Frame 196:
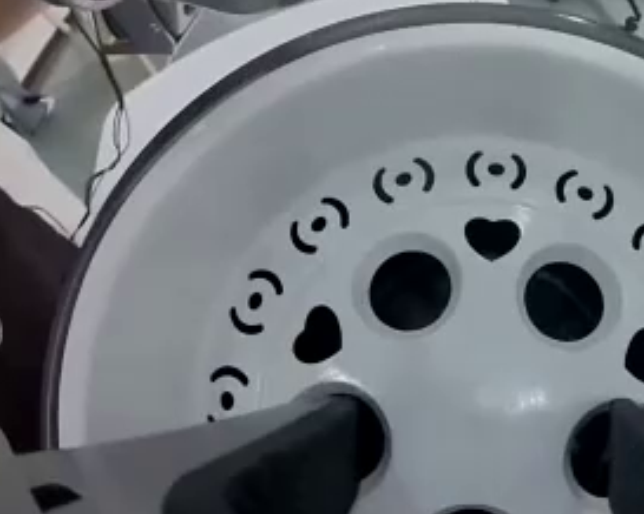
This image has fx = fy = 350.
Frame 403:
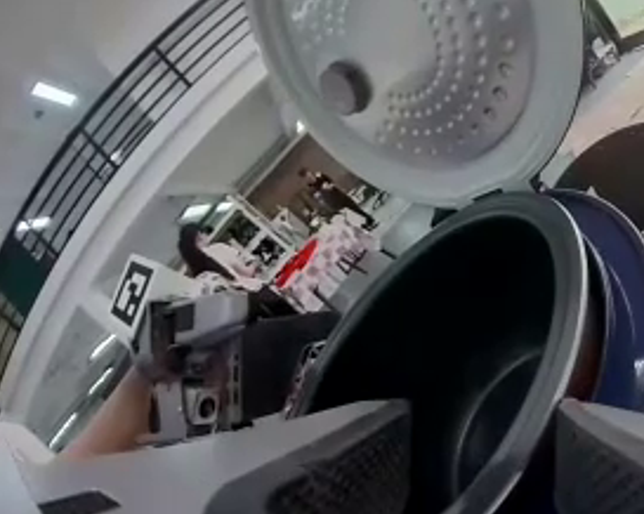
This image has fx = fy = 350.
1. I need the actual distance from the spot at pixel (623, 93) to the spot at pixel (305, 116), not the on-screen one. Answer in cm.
281.2 cm
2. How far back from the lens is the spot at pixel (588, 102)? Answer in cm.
217.4 cm
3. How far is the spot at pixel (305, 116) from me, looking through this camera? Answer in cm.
32.4 cm
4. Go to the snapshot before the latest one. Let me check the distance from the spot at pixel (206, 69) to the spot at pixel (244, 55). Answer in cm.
5.5 cm
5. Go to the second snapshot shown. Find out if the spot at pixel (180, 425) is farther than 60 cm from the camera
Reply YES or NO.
NO
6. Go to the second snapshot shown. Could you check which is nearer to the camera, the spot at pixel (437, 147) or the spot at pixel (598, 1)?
The spot at pixel (437, 147)
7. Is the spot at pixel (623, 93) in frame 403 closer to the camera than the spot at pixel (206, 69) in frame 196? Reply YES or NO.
NO
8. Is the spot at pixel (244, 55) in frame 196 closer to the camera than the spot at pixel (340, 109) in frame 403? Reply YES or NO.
NO
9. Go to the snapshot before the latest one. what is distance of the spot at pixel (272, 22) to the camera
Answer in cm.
47.6 cm
